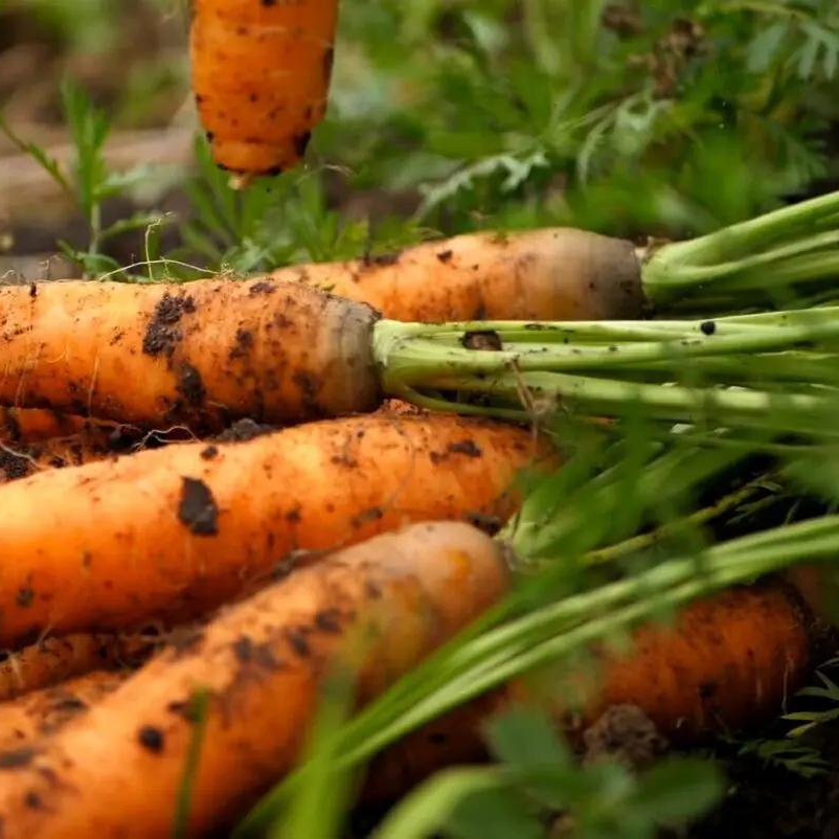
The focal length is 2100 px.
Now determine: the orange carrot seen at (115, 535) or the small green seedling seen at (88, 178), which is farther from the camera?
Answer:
The small green seedling.
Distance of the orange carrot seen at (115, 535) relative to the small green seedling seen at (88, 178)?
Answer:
11.1 centimeters.
